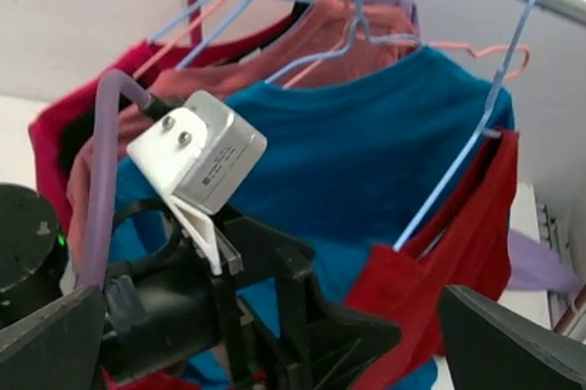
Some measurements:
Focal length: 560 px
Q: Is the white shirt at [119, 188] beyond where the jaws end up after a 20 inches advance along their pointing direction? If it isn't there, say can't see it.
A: can't see it
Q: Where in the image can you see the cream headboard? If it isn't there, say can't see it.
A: can't see it
Q: teal shirt visible?
A: yes
